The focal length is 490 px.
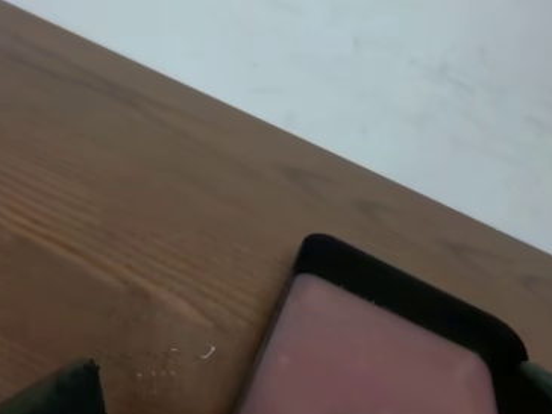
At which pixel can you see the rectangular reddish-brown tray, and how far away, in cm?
(393,349), 35.6 cm

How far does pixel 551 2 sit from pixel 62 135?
1.610 feet

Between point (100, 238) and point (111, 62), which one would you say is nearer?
point (100, 238)

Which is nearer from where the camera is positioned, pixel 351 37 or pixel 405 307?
pixel 405 307

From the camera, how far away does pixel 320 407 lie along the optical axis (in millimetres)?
293

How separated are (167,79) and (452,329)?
43.3 cm

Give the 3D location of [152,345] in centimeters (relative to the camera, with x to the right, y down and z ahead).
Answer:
(-7.2, 8.1, 29.3)

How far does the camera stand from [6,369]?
9.87 inches

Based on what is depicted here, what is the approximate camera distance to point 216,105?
598 millimetres

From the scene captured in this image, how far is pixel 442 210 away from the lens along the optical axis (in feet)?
1.98

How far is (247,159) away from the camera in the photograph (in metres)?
0.52

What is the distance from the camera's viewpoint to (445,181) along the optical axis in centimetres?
60.0

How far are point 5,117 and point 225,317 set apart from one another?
0.849 ft

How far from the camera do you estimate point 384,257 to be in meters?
0.47

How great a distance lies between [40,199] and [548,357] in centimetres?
44.4

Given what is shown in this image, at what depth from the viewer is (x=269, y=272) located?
385mm

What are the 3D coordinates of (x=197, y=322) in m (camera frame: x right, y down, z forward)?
(-0.050, 0.074, 0.320)

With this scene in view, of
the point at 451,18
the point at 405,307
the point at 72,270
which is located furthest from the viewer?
the point at 451,18
